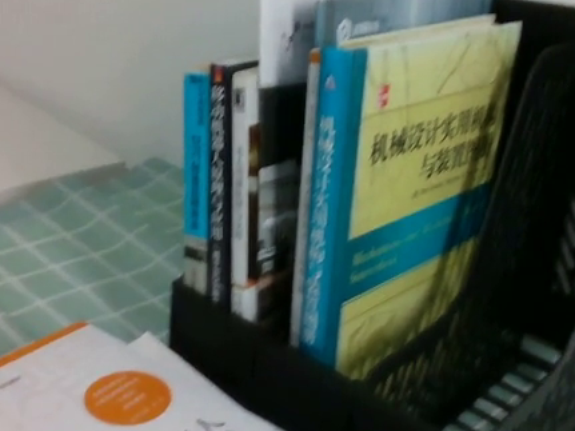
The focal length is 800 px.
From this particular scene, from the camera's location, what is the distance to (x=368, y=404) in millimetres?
443

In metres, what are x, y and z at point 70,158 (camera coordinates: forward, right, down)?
(0.831, -0.220, -0.058)

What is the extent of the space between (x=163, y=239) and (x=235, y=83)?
0.29 m

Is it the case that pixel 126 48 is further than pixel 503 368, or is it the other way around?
pixel 126 48

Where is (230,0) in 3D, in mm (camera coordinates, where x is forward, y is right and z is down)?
(759, -53, -201)

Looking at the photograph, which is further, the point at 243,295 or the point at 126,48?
the point at 126,48

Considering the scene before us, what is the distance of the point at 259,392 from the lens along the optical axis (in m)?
0.51

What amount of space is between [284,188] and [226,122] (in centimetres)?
5.9

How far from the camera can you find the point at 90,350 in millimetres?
525

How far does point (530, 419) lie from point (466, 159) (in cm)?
17.9

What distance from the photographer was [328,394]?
0.46 m

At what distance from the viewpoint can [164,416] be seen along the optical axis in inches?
18.66

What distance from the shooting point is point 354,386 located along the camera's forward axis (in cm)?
44.9

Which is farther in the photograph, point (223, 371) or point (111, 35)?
point (111, 35)

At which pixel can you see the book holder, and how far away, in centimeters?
(492,338), 56.7 centimeters

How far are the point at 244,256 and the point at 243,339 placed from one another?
0.05 meters

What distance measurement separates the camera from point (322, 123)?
44.7cm

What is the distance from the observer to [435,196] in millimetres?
530
